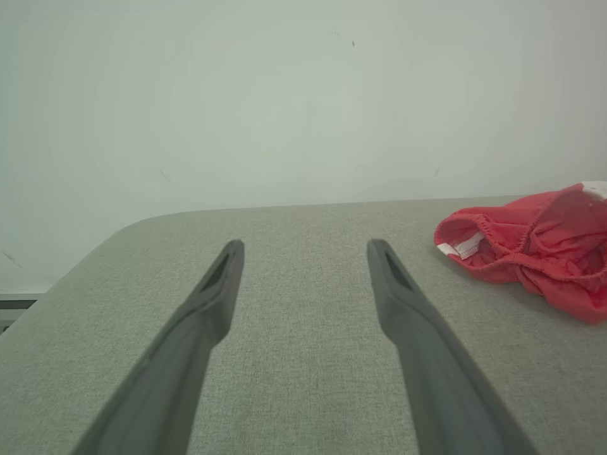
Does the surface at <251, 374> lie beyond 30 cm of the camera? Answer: no
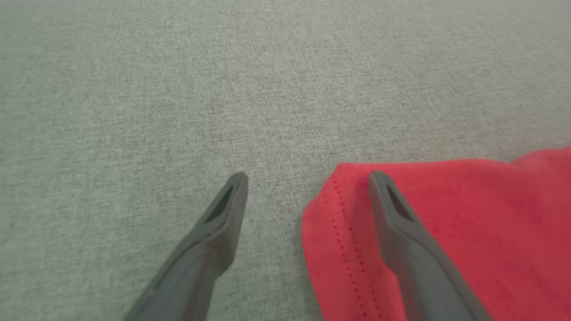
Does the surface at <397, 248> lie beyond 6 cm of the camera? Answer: yes
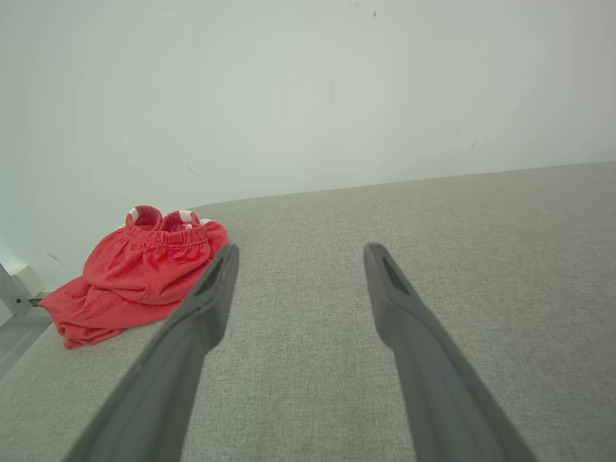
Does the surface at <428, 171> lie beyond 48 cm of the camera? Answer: yes
